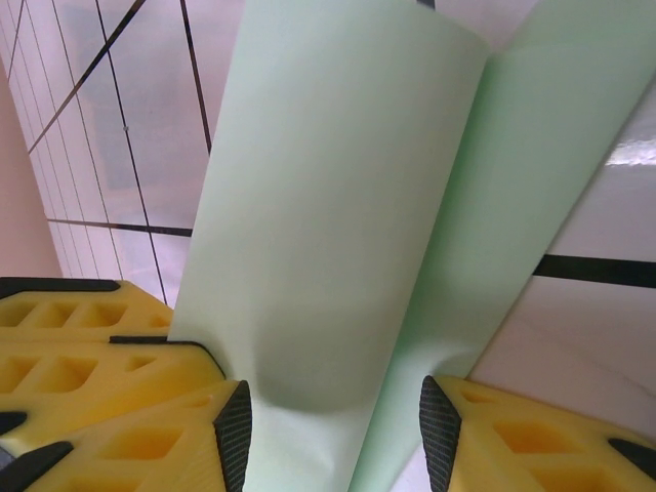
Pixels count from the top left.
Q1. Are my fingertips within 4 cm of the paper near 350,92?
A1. No.

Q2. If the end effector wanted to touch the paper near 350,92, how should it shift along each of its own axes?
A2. 0.2 cm right; 6.6 cm up; 0.6 cm forward.

